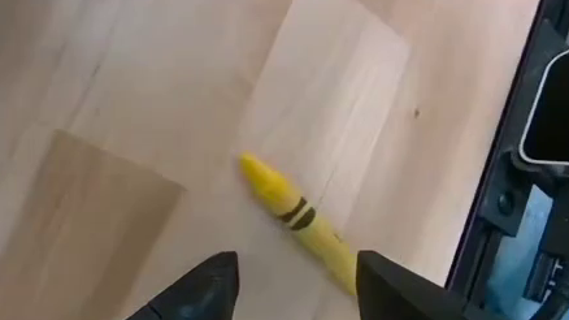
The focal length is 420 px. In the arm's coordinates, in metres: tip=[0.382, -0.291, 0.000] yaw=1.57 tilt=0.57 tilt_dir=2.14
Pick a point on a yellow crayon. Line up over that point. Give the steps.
Yellow crayon: pixel (292, 210)
Spot straight below the gripper: (280, 267)
Gap right in the image ~ 0.002 m
Gap up in the image ~ 0.017 m
Image right, in the arm's axes = (cos(yaw), sin(yaw)) = (cos(1.57), sin(1.57)) = (0.001, 1.000)
Image up, in the arm's axes = (-sin(yaw), cos(yaw)) = (-1.000, 0.001)
Move = gap right * image right + gap up * image up = 0.002 * (0.001, 1.000) + 0.017 * (-1.000, 0.001) = (-0.017, 0.002) m
Target = tip + move = (0.382, -0.291) + (-0.017, 0.002) = (0.365, -0.289) m
Distance to move = sqrt((-0.017)**2 + 0.002**2) = 0.017 m
Lined up to begin with (within 0.02 m)? 0.017 < 0.02, so yes
